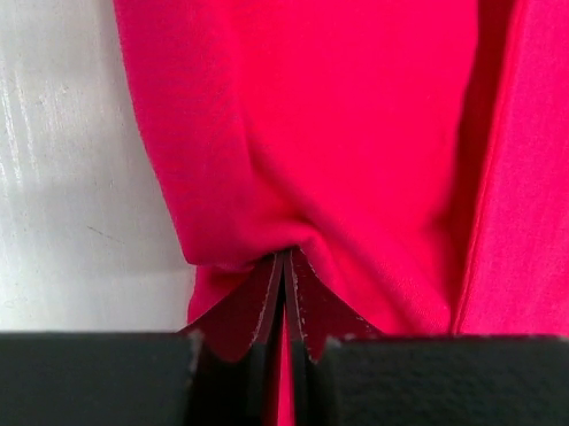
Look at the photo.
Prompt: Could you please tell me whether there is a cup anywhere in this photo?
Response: No, there isn't.

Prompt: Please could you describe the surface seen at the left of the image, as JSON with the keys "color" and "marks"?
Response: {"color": "whitish grey", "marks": "faint scratches or scuffs"}

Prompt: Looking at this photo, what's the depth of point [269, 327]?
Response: 3.3 inches

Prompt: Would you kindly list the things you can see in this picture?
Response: Red fabric, dark gripper fingers, pale surface

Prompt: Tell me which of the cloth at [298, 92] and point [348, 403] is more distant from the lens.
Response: the cloth at [298, 92]

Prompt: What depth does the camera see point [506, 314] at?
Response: 6.7 inches

